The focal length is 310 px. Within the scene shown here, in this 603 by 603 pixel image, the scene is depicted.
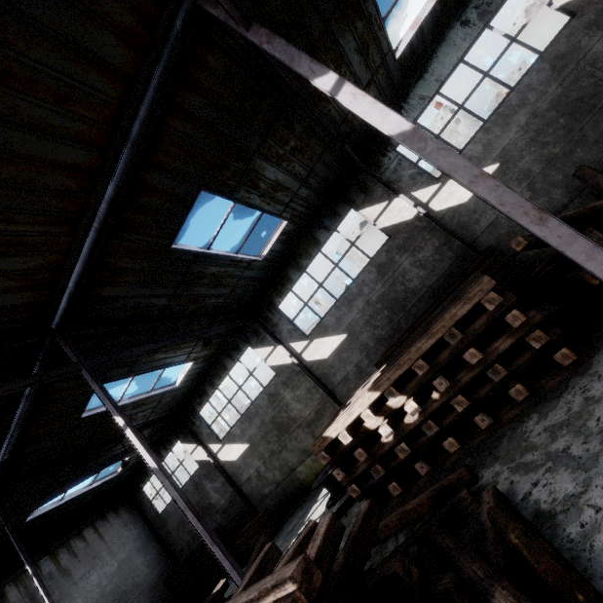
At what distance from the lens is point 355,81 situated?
30.8 feet

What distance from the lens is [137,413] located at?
48.1ft

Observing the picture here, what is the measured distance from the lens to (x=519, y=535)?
3116 millimetres

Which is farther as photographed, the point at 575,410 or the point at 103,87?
the point at 103,87

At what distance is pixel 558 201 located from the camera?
986 cm

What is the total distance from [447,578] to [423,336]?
3.63 meters

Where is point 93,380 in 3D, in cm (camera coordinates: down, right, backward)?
(193, -507, -751)

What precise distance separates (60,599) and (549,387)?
23.2 m

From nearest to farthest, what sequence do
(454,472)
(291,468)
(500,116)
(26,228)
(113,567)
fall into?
(454,472), (26,228), (500,116), (291,468), (113,567)

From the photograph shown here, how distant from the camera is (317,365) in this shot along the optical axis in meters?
13.9

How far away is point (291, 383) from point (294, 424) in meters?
1.99

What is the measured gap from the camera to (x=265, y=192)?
10.1 metres

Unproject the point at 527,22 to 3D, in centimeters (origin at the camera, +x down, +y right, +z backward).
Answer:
(-862, 700, -978)

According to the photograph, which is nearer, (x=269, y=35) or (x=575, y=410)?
(x=575, y=410)

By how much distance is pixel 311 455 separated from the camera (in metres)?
14.5

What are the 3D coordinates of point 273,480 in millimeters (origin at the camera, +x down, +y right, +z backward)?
(8977, -1413, -15520)

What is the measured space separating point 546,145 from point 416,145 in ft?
29.2

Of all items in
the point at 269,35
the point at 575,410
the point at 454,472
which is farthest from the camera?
the point at 454,472

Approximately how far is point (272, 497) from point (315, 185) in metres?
14.9

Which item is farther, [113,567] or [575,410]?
[113,567]

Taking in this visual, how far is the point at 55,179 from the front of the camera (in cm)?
559

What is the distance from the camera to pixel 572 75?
9.43 metres

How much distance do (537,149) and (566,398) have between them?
28.9 feet
